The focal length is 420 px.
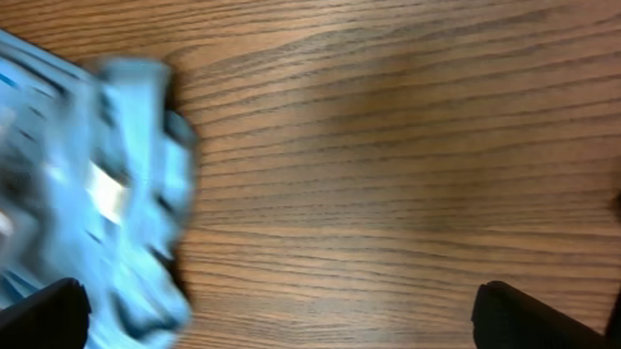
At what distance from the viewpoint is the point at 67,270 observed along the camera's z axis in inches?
12.17

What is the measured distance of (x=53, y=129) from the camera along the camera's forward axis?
0.888 ft

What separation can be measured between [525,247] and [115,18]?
28.4cm

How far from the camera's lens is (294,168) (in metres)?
0.260

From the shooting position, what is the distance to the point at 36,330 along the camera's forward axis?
0.074 meters

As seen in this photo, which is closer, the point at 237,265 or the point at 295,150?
the point at 295,150

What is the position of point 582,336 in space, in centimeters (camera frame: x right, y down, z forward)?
(4.3, 2.6, 7.0)

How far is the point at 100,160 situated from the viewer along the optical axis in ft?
0.885

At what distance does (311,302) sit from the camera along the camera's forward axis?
0.290m

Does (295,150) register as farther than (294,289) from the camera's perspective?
No

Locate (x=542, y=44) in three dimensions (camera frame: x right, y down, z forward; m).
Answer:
(0.118, -0.067, 0.216)

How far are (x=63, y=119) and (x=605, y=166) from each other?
1.076ft

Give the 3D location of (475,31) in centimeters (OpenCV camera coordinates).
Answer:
(8.6, -7.5, 21.9)

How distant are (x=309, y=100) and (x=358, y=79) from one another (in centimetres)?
3.0

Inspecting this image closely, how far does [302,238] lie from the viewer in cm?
27.5

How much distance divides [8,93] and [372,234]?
0.866 ft

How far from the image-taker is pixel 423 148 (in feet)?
0.798

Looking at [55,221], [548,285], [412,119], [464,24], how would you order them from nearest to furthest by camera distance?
[464,24]
[412,119]
[548,285]
[55,221]

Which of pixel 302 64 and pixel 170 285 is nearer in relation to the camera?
pixel 302 64

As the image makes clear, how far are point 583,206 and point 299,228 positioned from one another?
0.531 feet

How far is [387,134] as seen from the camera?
0.244 meters

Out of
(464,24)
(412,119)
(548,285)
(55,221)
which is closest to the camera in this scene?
(464,24)

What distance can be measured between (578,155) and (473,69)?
0.073 m
